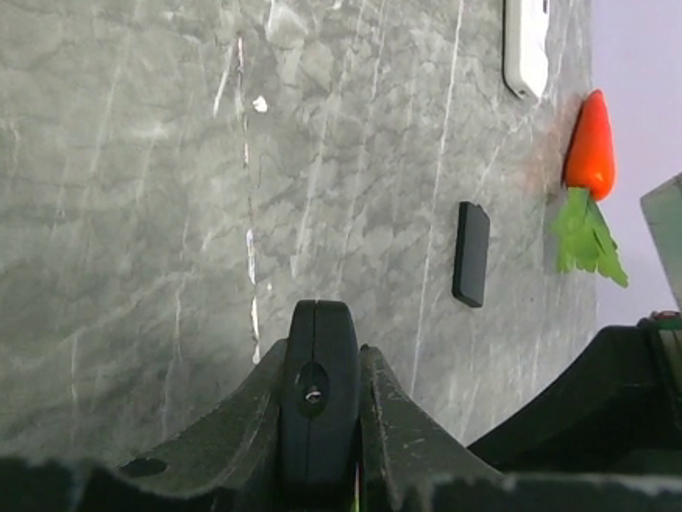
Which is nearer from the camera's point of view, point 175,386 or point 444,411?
point 175,386

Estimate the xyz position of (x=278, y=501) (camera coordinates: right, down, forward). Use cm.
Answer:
(-1.0, 3.9, 9.4)

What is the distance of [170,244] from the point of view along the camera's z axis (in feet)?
0.573

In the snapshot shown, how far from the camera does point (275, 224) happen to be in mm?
214

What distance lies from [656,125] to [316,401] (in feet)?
2.338

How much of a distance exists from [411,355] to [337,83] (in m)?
0.133

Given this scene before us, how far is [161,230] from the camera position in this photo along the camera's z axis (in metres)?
0.171

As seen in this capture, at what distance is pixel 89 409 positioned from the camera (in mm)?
151

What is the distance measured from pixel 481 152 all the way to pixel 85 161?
0.281 meters

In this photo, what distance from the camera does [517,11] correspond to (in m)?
0.417

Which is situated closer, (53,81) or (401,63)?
(53,81)

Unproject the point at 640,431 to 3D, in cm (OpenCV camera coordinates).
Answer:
(8.4, 4.9, 16.6)

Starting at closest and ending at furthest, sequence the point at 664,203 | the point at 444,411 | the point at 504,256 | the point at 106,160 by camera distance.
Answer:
the point at 664,203 → the point at 106,160 → the point at 444,411 → the point at 504,256

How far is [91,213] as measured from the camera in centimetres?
15.3

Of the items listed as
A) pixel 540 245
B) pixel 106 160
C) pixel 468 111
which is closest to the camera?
pixel 106 160

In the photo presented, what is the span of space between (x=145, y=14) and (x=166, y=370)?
98 millimetres

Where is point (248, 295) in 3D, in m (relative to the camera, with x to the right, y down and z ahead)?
(-0.030, 0.013, 0.201)

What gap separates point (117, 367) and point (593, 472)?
0.464 feet

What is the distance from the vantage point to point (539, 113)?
0.500 m

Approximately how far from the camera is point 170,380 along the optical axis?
0.173 metres

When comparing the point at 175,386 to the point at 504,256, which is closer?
the point at 175,386

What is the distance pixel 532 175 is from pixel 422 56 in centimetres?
20.5

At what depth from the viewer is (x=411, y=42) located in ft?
1.004
